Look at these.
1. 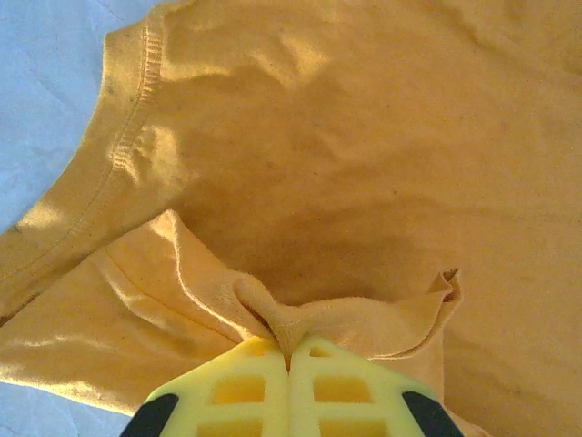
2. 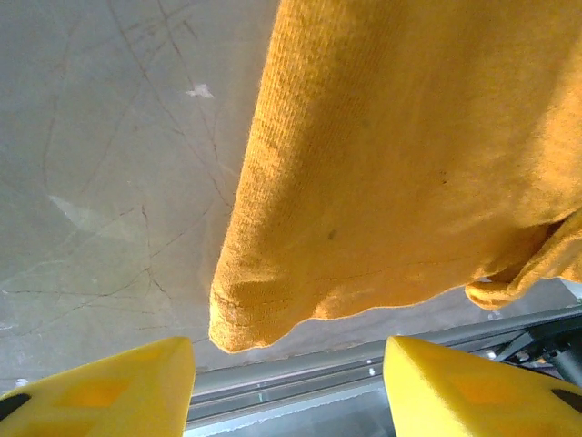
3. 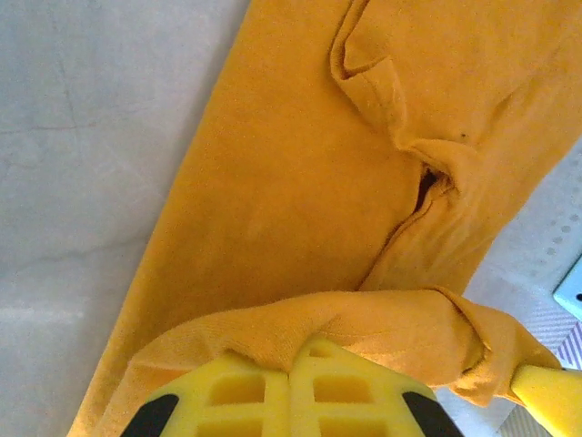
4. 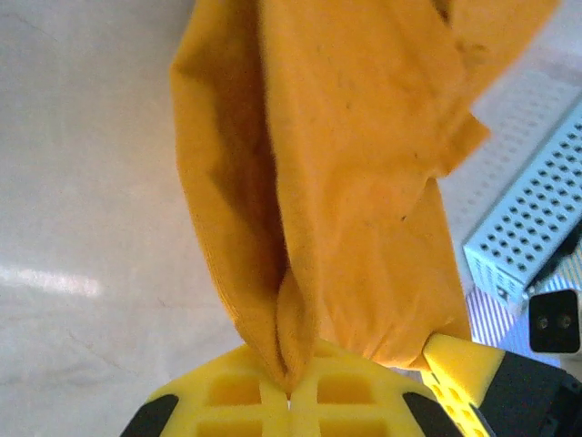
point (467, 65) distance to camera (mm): 222
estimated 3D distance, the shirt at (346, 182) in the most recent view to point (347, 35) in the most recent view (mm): 70
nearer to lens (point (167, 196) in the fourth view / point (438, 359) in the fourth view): point (167, 196) in the fourth view
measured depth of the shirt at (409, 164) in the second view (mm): 90
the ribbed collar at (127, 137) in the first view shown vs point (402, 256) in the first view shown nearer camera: ribbed collar at (127, 137) in the first view shown
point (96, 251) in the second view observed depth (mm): 85
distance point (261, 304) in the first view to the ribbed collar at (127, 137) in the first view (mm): 143
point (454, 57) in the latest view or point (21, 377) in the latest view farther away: point (454, 57) in the latest view
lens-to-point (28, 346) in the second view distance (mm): 104
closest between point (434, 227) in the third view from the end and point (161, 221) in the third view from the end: point (161, 221) in the third view from the end
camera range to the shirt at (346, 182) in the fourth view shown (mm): 186
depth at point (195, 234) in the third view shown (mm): 125
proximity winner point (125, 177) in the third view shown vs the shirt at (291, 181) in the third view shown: point (125, 177) in the third view shown
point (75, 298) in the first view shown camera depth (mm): 192
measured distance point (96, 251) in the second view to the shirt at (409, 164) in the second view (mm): 80
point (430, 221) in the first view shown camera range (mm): 230
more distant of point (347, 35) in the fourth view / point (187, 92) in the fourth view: point (347, 35) in the fourth view
